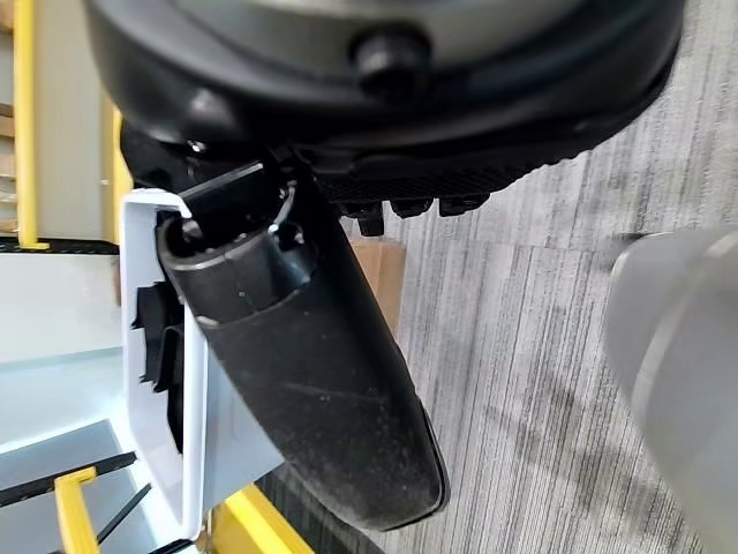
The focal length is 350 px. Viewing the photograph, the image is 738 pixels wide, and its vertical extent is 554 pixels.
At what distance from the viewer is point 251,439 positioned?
57.8 centimetres

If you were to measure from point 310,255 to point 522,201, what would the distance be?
62.8 cm

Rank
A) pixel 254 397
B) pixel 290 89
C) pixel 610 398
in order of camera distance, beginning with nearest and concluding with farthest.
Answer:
1. pixel 290 89
2. pixel 254 397
3. pixel 610 398

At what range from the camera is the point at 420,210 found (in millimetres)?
102

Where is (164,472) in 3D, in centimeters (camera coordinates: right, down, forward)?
(-40.1, 37.4, 69.4)

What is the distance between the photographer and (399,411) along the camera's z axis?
0.074 metres

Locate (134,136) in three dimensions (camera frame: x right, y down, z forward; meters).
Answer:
(-0.039, -0.025, 0.059)

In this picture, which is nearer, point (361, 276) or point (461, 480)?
point (361, 276)

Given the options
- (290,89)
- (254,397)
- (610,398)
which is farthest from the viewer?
(610,398)

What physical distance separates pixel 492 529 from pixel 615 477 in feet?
0.856

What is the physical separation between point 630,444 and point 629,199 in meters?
0.357

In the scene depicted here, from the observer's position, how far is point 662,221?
0.471 metres

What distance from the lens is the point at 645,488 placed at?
491 mm

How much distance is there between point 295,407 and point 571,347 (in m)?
0.599

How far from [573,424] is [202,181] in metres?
0.663

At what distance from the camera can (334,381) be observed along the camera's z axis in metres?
0.068

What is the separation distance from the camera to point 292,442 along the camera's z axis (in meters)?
0.075

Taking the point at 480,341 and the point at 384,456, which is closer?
the point at 384,456

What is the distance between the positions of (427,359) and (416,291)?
0.497 ft

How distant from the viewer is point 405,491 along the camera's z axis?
80 millimetres

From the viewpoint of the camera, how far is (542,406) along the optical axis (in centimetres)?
59.3

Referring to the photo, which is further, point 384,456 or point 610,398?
point 610,398

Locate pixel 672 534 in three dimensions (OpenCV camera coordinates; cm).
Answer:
(42.4, 34.5, 46.5)
